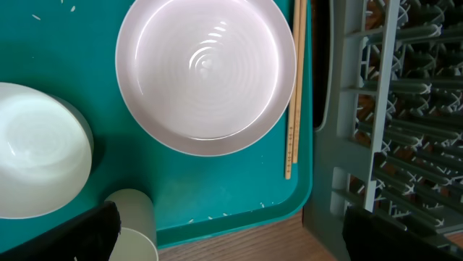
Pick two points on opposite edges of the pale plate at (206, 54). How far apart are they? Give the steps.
Actual size ≈ 18.4 cm
Edge pixels: (118, 77), (294, 77)
Size in the image = 294 − 118 = 176 px
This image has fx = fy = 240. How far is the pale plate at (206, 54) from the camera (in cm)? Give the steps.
Depth = focal length × actual size / size in the image = 240 × 18.4 / 176 = 25.1 cm
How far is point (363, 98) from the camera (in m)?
0.240
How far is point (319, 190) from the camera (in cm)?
30.1
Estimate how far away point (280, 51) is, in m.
0.263
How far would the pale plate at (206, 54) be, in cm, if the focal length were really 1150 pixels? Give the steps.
Depth = focal length × actual size / size in the image = 1150 × 18.4 / 176 = 120.2 cm
